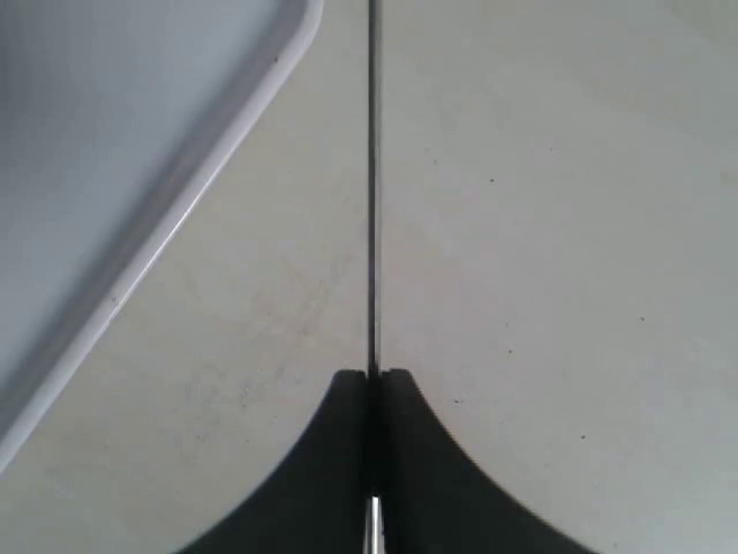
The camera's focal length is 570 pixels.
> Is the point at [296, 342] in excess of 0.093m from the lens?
yes
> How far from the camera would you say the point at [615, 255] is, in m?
0.221m or so.
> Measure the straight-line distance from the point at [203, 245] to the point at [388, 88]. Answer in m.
It comes to 0.092m.
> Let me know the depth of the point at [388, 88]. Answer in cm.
Roughly 21.9cm.
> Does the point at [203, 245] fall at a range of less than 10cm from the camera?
no
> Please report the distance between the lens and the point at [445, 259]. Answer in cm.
Its depth is about 21.8cm.
